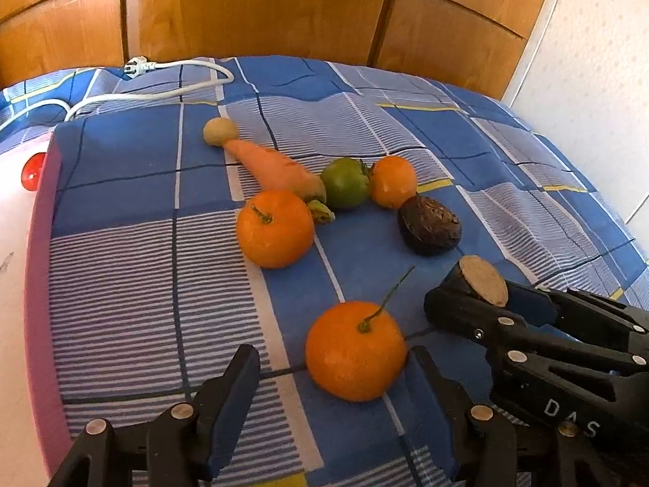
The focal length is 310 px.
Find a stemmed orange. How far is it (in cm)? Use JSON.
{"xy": [356, 350], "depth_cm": 10.3}
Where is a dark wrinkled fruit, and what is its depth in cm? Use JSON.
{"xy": [429, 225], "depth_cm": 17.2}
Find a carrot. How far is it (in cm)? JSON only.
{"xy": [275, 168], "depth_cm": 17.3}
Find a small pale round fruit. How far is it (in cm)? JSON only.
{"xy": [220, 132], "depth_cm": 20.3}
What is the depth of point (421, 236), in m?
0.17
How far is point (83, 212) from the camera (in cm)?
15.0
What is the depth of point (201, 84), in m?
0.24
